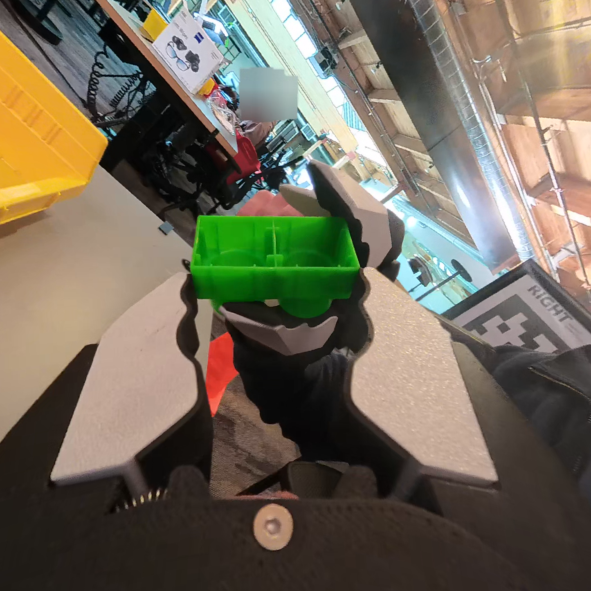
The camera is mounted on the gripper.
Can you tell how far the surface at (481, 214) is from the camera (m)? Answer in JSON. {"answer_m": 4.84}
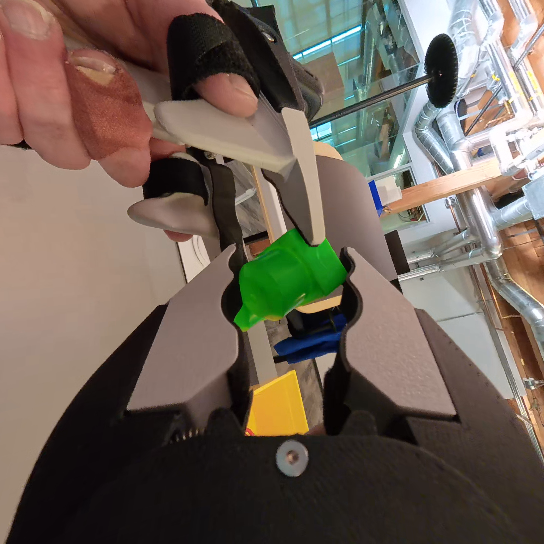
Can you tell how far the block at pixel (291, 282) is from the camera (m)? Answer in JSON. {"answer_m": 0.11}
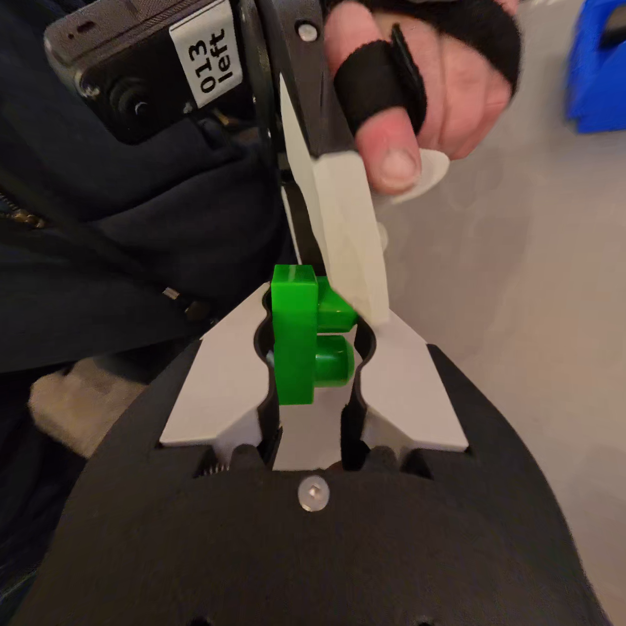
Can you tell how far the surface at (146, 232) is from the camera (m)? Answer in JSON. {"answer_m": 0.26}
